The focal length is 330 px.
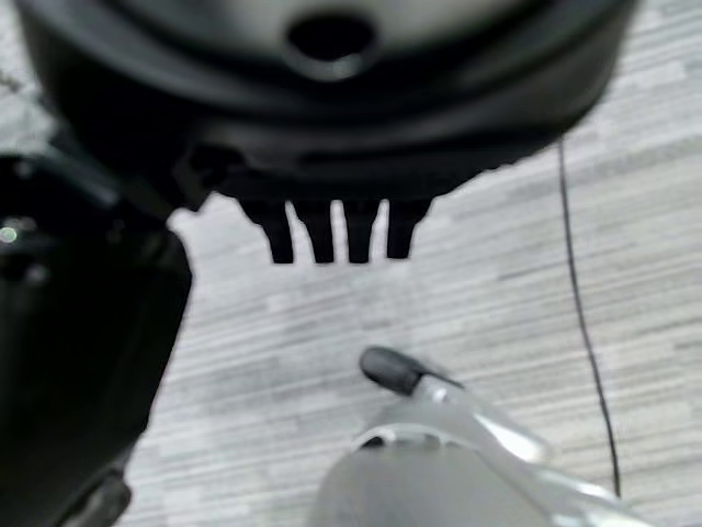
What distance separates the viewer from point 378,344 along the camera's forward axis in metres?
0.628

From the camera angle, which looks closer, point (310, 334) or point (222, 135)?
point (222, 135)

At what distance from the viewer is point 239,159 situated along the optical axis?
0.206 feet

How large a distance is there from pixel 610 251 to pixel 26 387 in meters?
0.722

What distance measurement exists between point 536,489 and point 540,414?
42.7 cm

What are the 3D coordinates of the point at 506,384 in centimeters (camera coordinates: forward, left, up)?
(58.2, -27.4, -19.3)

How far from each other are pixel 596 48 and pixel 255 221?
0.339 feet

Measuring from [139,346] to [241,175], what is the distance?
0.131 ft

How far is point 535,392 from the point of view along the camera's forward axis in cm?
57.1

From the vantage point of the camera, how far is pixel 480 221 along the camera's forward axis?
60.8 centimetres

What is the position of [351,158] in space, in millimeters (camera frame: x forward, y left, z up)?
(62, 0, 22)

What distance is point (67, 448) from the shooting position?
59 mm

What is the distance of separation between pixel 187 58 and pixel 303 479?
739 millimetres

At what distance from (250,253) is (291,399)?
0.317 metres

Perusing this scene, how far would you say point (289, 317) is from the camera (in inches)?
26.78

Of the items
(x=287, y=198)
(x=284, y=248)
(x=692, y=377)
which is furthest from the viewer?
(x=692, y=377)

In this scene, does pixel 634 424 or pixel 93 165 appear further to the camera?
pixel 634 424

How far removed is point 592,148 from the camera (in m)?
0.586

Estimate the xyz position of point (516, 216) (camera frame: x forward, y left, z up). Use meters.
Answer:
(0.596, -0.299, 0.104)

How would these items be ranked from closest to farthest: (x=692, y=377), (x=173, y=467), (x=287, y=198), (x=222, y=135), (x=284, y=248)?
(x=222, y=135) → (x=287, y=198) → (x=284, y=248) → (x=692, y=377) → (x=173, y=467)

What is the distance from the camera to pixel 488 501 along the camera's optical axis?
187mm

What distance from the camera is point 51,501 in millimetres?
60

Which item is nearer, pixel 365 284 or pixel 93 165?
pixel 93 165
